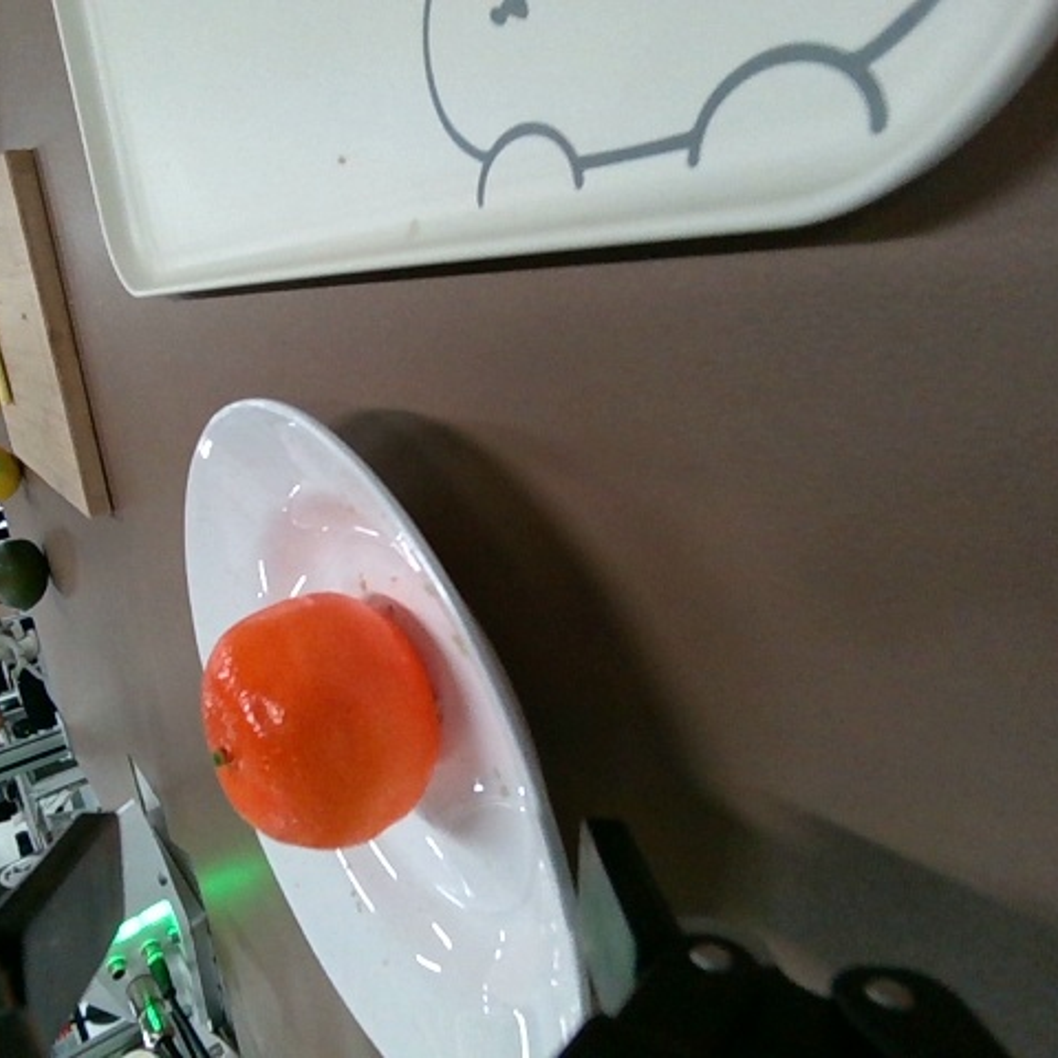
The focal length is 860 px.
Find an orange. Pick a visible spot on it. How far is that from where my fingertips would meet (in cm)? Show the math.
Where the fingertips would meet: pixel (357, 843), depth ≈ 16.4 cm
Orange: pixel (322, 726), depth ≈ 22.1 cm
Forward = object depth − fingertip depth = 22.1 − 16.4 = 5.7 cm
Right of the fingertips ≈ -1.3 cm
Down from the fingertips ≈ -1.0 cm
Total distance = √(forward² + right² + down²) = √(5.7² + (-1.3)² + (-1.0)²) = 5.9 cm
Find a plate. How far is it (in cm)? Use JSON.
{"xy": [439, 924], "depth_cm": 27.2}
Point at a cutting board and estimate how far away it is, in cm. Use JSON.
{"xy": [58, 417], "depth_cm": 59.2}
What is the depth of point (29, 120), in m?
0.51
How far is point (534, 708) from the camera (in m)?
0.22
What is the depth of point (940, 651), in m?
0.13
